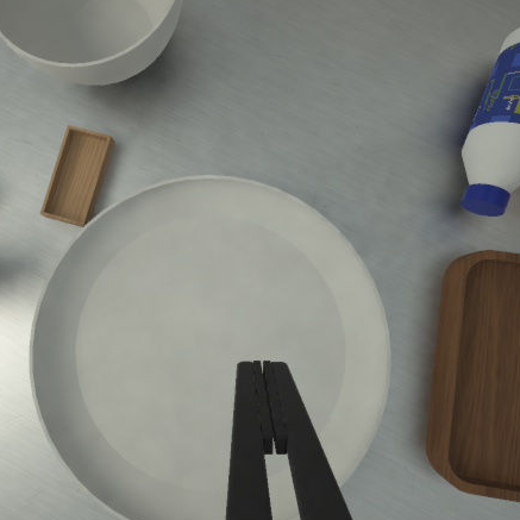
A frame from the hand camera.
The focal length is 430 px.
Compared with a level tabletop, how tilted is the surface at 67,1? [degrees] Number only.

47

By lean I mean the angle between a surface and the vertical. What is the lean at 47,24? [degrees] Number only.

38

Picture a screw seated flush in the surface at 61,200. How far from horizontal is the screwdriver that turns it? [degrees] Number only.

89

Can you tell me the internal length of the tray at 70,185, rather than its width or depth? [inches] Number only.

3.0

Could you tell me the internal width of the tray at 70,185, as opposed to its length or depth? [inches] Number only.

1.3

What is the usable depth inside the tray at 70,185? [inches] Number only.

0.4

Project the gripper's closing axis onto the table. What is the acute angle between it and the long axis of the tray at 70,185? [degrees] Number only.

75

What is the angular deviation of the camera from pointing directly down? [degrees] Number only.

7

